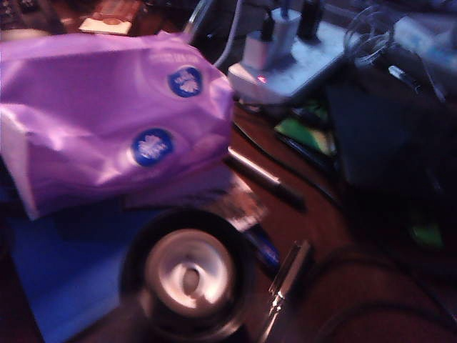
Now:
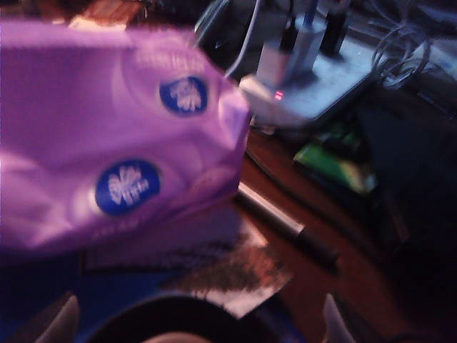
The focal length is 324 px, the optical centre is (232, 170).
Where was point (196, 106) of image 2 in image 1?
[194, 89]
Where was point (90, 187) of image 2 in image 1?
[127, 147]
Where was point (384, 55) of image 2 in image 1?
[355, 34]
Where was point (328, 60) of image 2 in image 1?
[305, 43]
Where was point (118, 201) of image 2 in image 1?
[146, 157]
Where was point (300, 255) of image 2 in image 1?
[278, 198]
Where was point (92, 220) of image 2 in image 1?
[131, 169]
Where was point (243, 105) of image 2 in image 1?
[229, 87]
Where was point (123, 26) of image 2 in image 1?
[127, 23]
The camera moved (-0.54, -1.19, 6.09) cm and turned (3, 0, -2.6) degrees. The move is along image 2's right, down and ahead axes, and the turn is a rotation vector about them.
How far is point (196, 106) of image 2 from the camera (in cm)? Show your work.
Match in image 1: (194, 89)
Lens distortion: small
With the camera's turn undone = (194, 89) rotated by (-3, 0, 2.6) degrees = (198, 105)
Shift in x = 198 - 196 = 2 px, too small to triangulate
Depth by eye ≈ 14.6 cm
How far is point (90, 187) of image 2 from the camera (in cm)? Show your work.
Match in image 1: (127, 147)
Lens distortion: small
With the camera's turn undone = (127, 147) rotated by (-3, 0, 2.6) degrees = (128, 159)
Shift in x = 128 - 90 = 38 px
Pixels from centre = 128 - 232 = -104 px
Depth = (focal length · move right - pixels from centre · move ahead) / shift = (324 · (-0.54) - (-104) · 6.09) / 38 = (-174.96 - (-633.36)) / 38 = 458.4 / 38 = 12.1 cm
